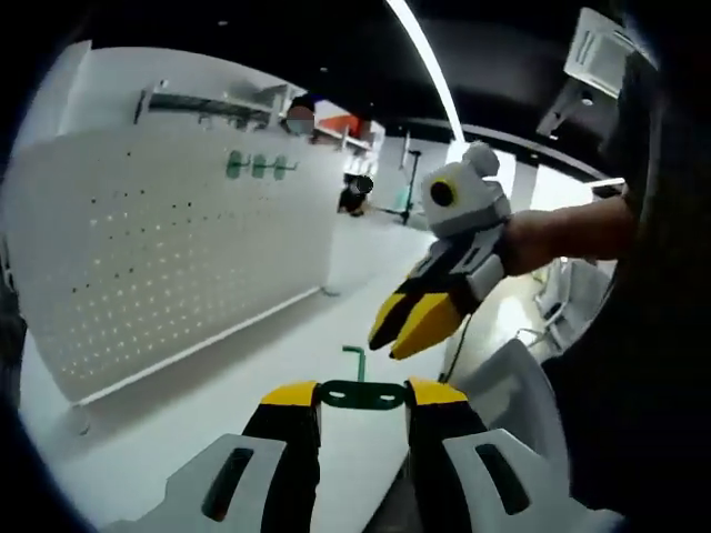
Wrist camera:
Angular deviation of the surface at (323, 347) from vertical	90°
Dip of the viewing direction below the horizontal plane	20°
